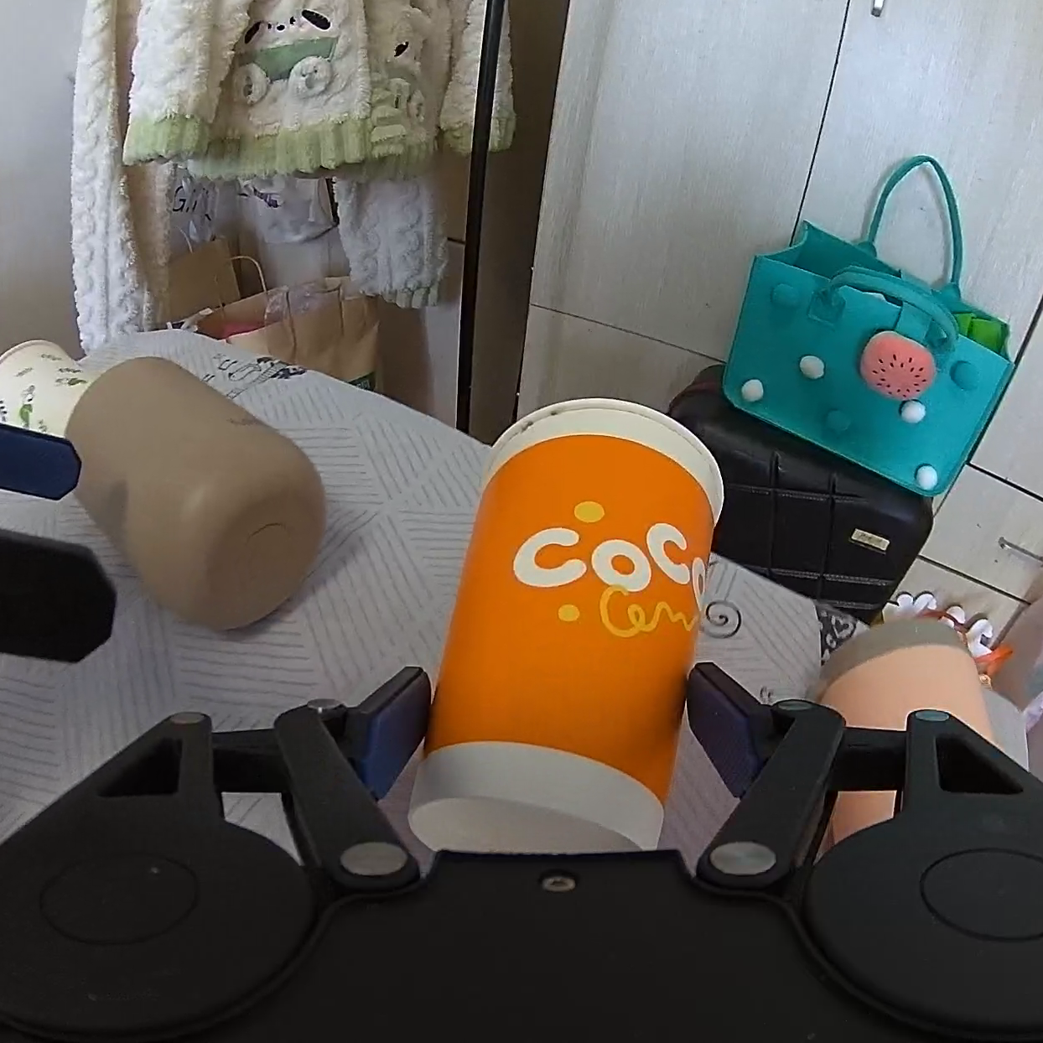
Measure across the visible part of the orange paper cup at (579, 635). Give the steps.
Physical size ~ 5.9 cm
Edge pixels: (454, 609), (694, 660)
Apparent size = sqrt((694 - 454)**2 + (660 - 609)**2) = 245 px
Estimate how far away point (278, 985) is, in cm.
3.8
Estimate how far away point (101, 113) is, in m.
0.509
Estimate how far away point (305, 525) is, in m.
0.205
